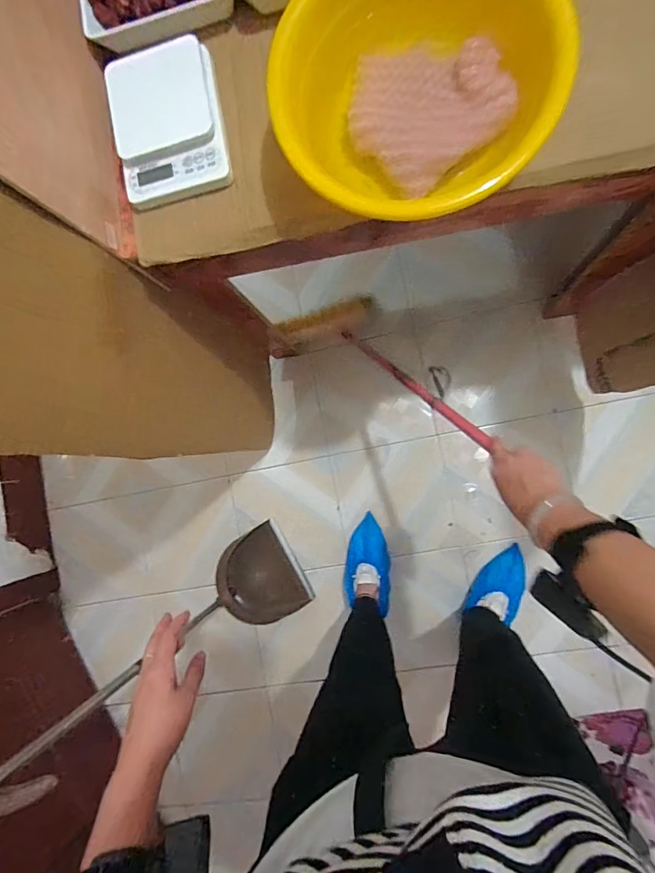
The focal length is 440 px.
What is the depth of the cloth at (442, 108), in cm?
48.4
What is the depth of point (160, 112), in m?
0.529
